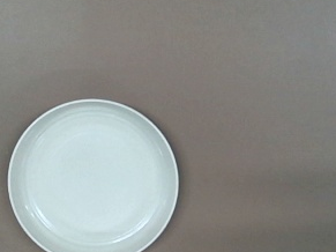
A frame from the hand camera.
Input: Between the surface at 17,26 and the empty beige plate at 93,182, what's the distance in millimetres? Tell me briefly.
Output: ~202mm
Input: Find the depth of the surface at 224,218. Answer in millimetres. Tell me briefly.
Output: Looks like 554mm.
Input: Let me know the depth of the empty beige plate at 93,182. Answer in millimetres. Tell me briefly.
Output: I'd say 532mm.
Input: Along the viewing direction, how far away is the surface at 42,26 in millimetres? Tell me briefly.
Output: Estimated at 513mm.
Input: Tell me the distance from the camera to the surface at 252,29. Answer in millimetres. Tell me briefly.
Output: The camera is 532mm from the surface at 252,29.
Input: Camera-to-surface at 302,172 range in millimetres? Tell me briefly.
Output: Approximately 555mm.
Input: distance the surface at 224,218 and the surface at 252,29
Answer in millimetres. Tell me briefly.
Output: Estimated: 227mm.
